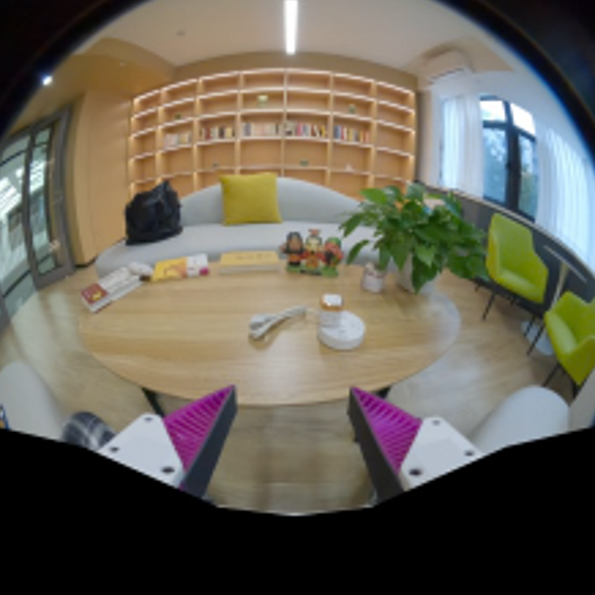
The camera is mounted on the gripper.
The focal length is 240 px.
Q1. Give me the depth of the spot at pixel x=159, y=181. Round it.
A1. 2.47 m

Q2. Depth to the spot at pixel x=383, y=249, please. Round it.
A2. 0.62 m

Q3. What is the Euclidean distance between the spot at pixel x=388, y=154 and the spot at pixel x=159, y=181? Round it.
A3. 3.06 m

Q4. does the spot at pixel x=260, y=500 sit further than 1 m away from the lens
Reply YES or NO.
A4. NO

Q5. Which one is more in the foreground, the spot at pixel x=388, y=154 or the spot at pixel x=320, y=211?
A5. The spot at pixel x=320, y=211

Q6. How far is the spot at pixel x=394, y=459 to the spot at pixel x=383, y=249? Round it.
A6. 0.62 m

